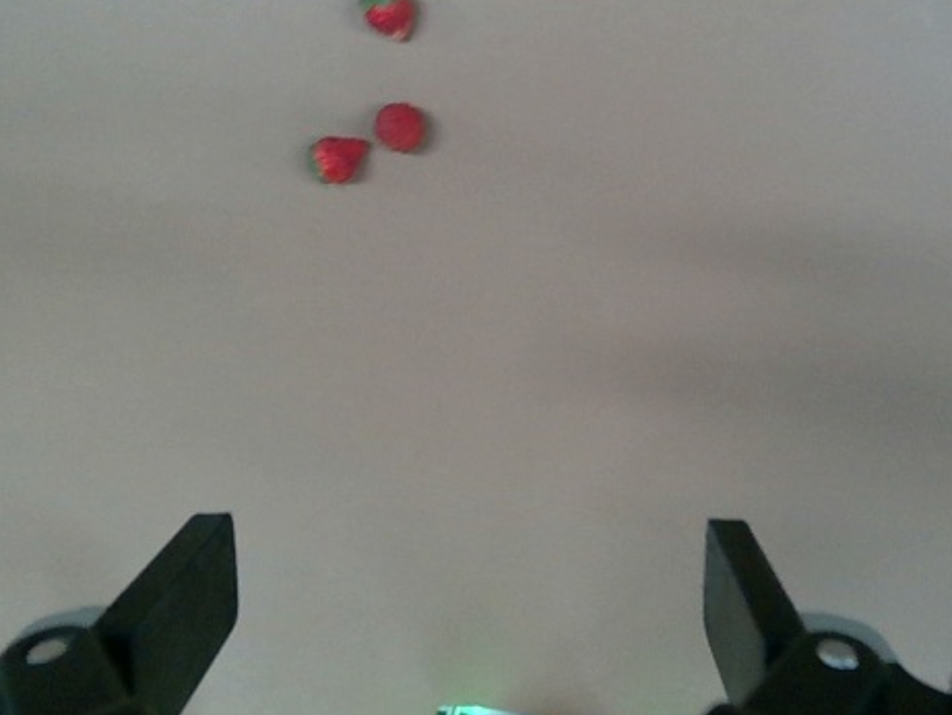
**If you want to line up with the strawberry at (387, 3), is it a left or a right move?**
left

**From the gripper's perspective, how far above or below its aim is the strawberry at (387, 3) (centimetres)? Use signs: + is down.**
-16.8

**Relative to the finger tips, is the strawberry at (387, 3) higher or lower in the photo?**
higher

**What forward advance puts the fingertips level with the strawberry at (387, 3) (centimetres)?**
34.5

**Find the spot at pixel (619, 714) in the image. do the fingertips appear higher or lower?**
higher

